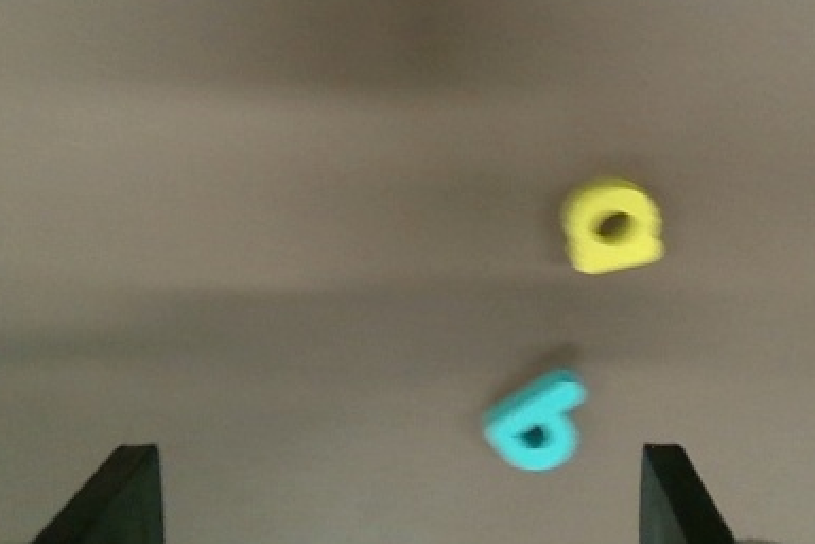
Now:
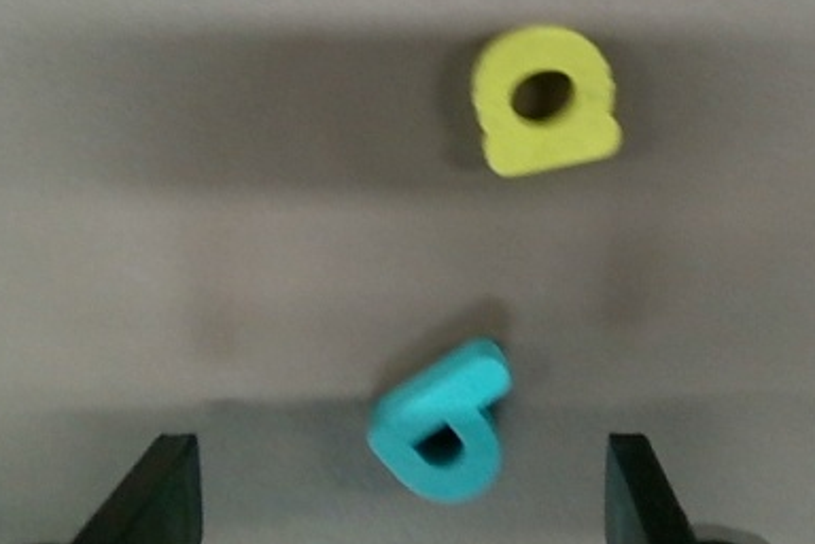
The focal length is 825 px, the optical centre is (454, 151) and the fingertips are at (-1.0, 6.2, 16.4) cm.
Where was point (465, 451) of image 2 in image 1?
[552, 437]
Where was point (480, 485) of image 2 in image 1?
[563, 458]
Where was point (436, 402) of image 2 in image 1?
[531, 410]
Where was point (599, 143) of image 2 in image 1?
[650, 254]
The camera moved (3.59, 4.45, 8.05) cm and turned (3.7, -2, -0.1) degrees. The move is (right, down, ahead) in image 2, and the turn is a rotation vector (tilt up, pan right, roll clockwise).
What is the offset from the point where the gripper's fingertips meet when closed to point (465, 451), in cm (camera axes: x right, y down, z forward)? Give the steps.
Same point in image 1: (552, 437)
Lens distortion: small
Without the rotation = (552, 437) rotated by (-3.7, 2, 0.1) degrees = (584, 500)
Parallax in x = 584 − 465 = 119 px
Pixels from centre = 584 − 454 = 130 px
Depth = (focal length × move right − pixels from centre × move ahead) / parallax = (825 × 3.59 − 130 × 8.05) / 119 = (2961.75 − 1046.5) / 119 = 1915.25 / 119 = 16.1 cm
Right of the camera = (x − centre x) × depth / focal length = (465 − 454) × 16.1 / 825 = 0.2 cm
Down from the camera = (y − centre y) × depth / focal length = (451 − 151) × 16.1 / 825 = 5.9 cm
Offset = (right, down, depth) − fingertips = (0.2, 5.9, 16.1) − (-1.0, 6.2, 16.4) = (1.2, -0.3, -0.3) cm
Is that point where the fingertips would close? yes
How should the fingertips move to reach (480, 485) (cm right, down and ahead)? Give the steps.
Same point in image 1: (563, 458)
Lens distortion: small
Without the rotation = (563, 458) rotated by (-3.7, 2, 0.1) degrees = (595, 522)
Parallax in x = 595 − 480 = 115 px
Pixels from centre = 595 − 454 = 141 px
Depth = (focal length × move right − pixels from centre × move ahead) / parallax = (825 × 3.59 − 141 × 8.05) / 115 = (2961.75 − 1135.05) / 115 = 1826.7 / 115 = 15.9 cm
Right of the camera = (x − centre x) × depth / focal length = (480 − 454) × 15.9 / 825 = 0.5 cm
Down from the camera = (y − centre y) × depth / focal length = (485 − 151) × 15.9 / 825 = 6.4 cm
Offset = (right, down, depth) − fingertips = (0.5, 6.4, 15.9) − (-1.0, 6.2, 16.4) = (1.5, 0.2, -0.5) cm
Is that point where the fingertips would close? yes
